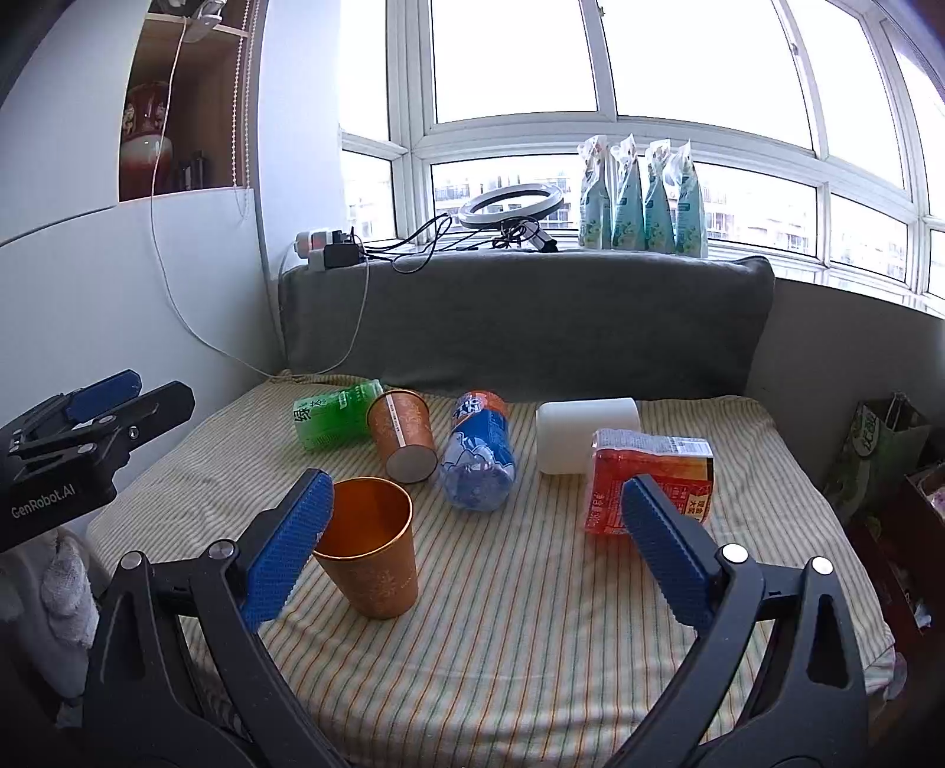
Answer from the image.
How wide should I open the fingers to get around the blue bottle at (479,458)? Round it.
6 cm.
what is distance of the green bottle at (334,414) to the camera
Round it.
42 cm.
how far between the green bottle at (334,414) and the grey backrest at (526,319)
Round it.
30 cm.
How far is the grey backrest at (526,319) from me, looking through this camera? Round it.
53 cm.
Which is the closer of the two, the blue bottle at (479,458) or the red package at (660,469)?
The red package.
